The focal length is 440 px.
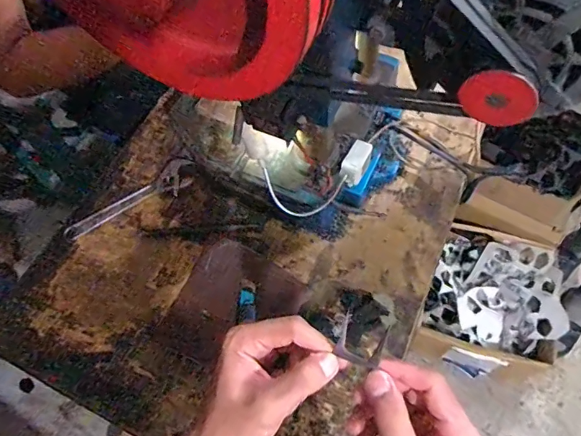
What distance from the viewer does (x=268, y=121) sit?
1.642 ft

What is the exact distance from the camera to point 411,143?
0.78m

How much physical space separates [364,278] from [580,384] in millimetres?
1040

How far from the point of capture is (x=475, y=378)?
1298 mm

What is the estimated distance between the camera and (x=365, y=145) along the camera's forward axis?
66.6cm

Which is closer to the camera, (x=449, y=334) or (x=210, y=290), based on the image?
(x=210, y=290)

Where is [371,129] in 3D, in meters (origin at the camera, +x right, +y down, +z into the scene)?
(0.138, -0.151, 0.731)

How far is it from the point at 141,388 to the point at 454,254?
100.3 centimetres

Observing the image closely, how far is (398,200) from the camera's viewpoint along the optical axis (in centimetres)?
72.9

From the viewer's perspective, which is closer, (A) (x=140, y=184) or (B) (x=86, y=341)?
(B) (x=86, y=341)

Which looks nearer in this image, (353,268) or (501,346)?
(353,268)

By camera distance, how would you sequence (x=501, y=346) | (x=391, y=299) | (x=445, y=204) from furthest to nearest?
1. (x=501, y=346)
2. (x=445, y=204)
3. (x=391, y=299)

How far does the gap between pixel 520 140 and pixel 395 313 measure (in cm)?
77.2

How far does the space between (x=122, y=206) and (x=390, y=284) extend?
46.9 centimetres

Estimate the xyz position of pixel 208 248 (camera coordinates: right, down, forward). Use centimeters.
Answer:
(-13.2, 4.8, 71.2)

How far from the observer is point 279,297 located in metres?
0.67

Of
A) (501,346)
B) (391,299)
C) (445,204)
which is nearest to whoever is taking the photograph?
(391,299)

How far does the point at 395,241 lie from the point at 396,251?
0.052 ft

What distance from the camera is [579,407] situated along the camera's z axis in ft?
4.14

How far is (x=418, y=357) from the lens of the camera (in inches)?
54.88

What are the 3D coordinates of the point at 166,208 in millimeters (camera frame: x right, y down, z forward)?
(-211, -16, 751)

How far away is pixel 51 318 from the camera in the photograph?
679 mm

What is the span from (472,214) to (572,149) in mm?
328
